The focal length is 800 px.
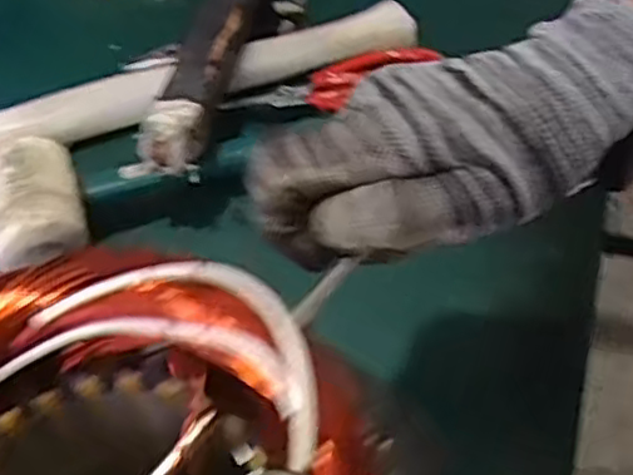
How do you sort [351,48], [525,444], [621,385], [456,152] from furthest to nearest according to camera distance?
1. [621,385]
2. [351,48]
3. [525,444]
4. [456,152]

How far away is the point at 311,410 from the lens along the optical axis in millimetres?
185

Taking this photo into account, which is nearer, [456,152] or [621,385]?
[456,152]

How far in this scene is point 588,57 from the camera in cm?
26.4

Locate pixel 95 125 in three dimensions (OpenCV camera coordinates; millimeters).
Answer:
(-133, -67, 479)

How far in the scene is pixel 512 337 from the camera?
406 mm

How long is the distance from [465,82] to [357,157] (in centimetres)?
4.6

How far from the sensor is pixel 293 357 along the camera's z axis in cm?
19.4

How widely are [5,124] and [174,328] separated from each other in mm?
316

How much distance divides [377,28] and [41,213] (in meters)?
0.255

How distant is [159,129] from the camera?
1.343 ft

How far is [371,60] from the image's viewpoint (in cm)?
49.8

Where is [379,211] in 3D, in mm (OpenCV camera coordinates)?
(20, -8, 248)

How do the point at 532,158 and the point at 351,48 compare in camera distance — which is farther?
the point at 351,48

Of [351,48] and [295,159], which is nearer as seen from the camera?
[295,159]

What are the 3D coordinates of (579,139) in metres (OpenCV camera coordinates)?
(0.086, -0.032, 0.260)

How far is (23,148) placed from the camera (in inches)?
16.42

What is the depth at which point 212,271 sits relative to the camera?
8.09 inches

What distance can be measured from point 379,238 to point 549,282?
0.201 metres

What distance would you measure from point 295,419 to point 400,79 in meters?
0.130

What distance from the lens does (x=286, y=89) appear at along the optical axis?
0.484 m

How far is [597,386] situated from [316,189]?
1.004 m

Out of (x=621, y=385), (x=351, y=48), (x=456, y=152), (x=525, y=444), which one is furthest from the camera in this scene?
(x=621, y=385)
